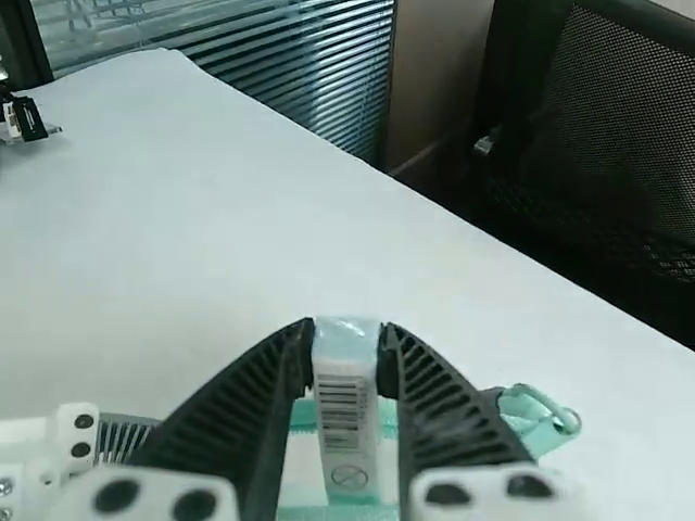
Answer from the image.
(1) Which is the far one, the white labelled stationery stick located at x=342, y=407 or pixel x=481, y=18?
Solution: My answer is pixel x=481, y=18.
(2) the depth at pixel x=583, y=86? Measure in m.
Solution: 0.694 metres from the camera.
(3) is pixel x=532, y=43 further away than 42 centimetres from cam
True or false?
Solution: True.
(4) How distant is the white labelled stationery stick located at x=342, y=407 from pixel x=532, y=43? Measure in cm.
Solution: About 73.7 centimetres, straight-line.
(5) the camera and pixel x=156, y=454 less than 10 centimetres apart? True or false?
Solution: True.
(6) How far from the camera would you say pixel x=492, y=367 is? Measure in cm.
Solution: Close to 40.5 centimetres.
